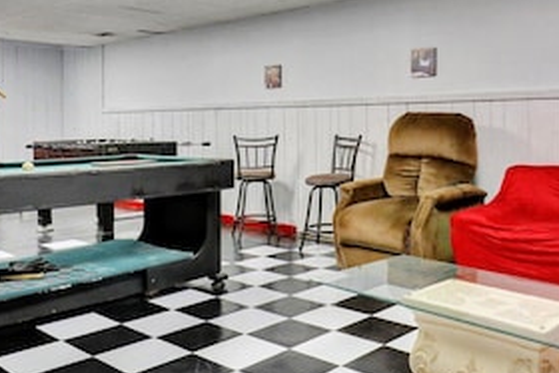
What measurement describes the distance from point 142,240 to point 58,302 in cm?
120

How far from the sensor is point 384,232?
167 inches

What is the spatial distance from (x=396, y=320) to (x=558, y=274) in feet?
3.15

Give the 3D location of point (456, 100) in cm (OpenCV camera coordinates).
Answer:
(152, -74, 485)

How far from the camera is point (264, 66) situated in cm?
664

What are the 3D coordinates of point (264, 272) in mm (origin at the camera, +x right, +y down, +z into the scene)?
(-91, 642, 4677)

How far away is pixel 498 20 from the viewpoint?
14.9ft

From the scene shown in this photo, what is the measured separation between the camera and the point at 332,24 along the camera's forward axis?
585cm

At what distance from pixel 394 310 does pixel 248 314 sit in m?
0.88

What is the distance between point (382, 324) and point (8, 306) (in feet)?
6.52

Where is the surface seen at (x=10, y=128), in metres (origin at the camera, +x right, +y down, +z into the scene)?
(-4.34, -1.00, 10.13)

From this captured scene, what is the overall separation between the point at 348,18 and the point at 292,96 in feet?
3.55

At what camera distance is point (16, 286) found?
3.43 meters

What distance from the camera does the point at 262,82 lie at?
6.68 m

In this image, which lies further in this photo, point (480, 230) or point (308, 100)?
point (308, 100)

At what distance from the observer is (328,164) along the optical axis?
5978 millimetres

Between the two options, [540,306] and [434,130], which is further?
[434,130]

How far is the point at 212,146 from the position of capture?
741 cm

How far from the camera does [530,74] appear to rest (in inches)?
173

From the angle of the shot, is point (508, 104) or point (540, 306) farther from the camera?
point (508, 104)

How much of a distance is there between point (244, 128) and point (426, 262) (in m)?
4.14

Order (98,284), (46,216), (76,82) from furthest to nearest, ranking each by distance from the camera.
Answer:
(76,82)
(46,216)
(98,284)

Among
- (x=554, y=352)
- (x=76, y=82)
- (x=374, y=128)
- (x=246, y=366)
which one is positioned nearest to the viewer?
(x=554, y=352)
